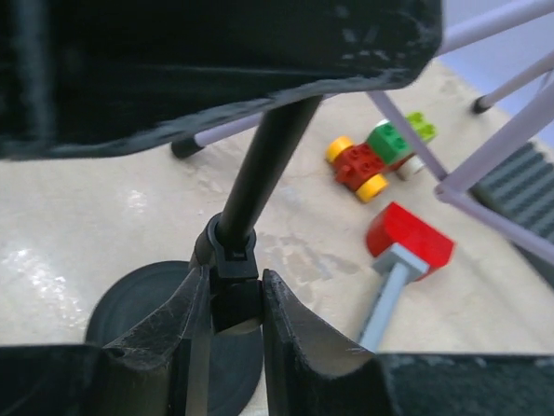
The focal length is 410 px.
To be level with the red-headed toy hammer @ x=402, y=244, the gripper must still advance 5.1 in.
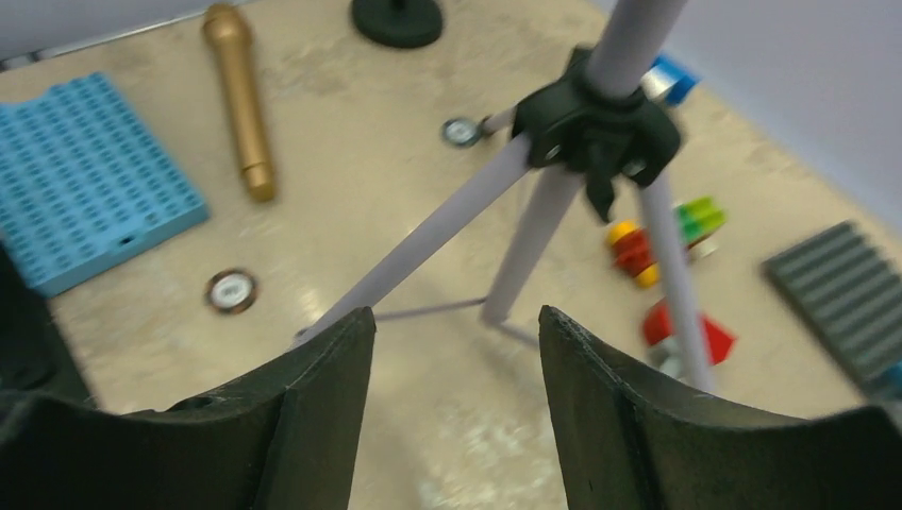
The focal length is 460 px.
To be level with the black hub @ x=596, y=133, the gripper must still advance 2.3 in.
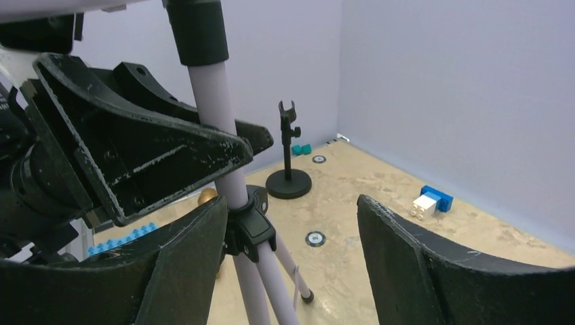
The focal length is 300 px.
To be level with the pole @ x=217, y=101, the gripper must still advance 2.3 in.
